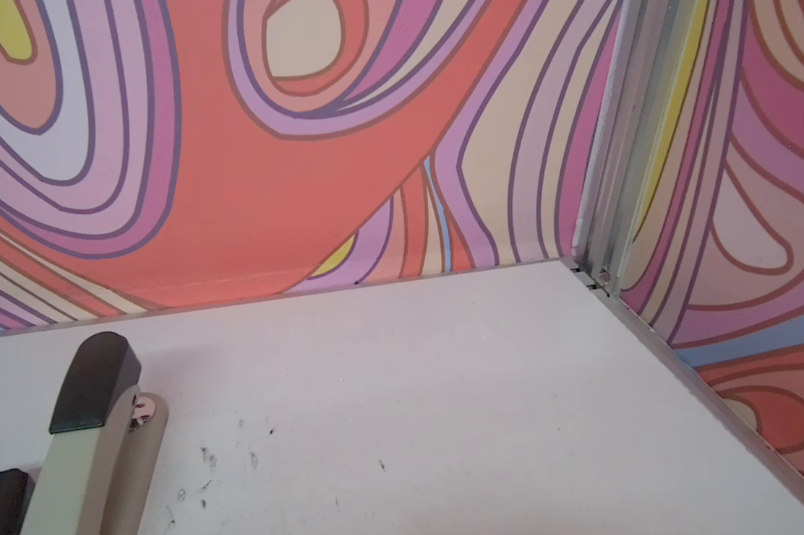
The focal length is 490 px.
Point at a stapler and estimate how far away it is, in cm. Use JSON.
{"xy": [107, 427], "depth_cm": 23.8}
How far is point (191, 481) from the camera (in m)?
0.27
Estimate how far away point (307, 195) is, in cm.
41.5
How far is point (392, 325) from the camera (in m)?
0.38
